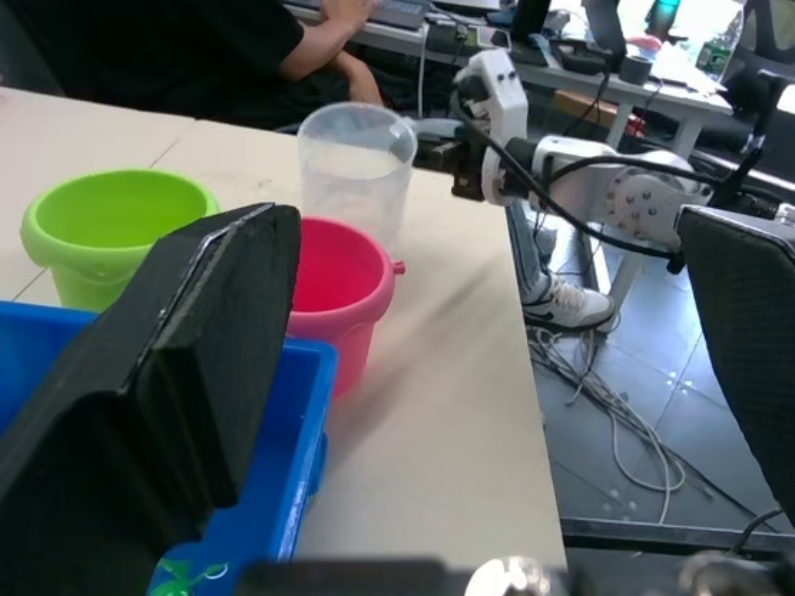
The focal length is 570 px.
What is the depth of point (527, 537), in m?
0.33
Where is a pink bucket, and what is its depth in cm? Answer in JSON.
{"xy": [345, 281], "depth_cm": 40.8}
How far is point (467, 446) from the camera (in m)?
0.38
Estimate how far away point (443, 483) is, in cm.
34.9
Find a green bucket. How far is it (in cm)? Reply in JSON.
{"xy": [93, 227], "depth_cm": 39.2}
